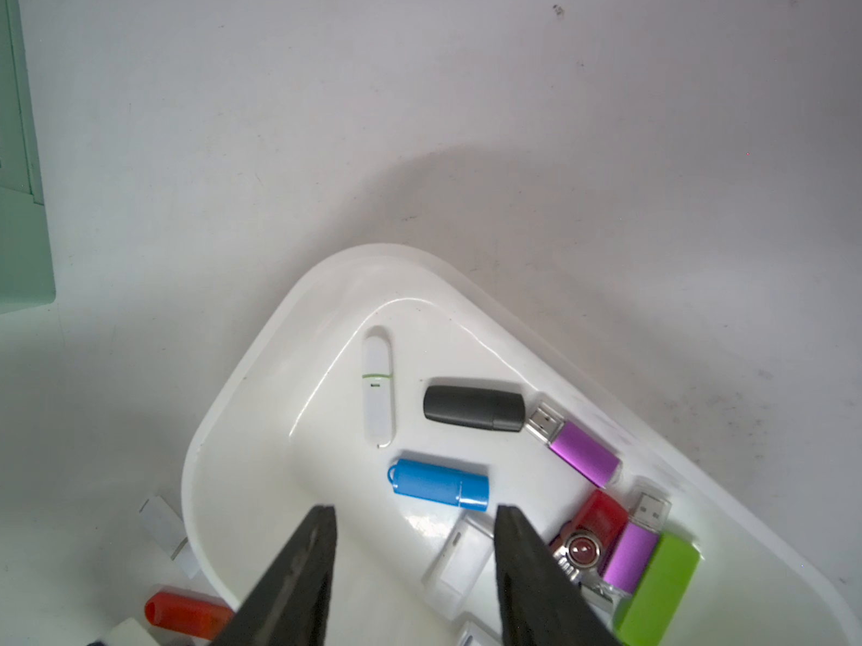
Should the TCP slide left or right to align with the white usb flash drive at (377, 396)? left
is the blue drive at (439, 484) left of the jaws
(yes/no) no
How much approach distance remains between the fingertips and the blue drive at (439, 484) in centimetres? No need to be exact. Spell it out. seven centimetres
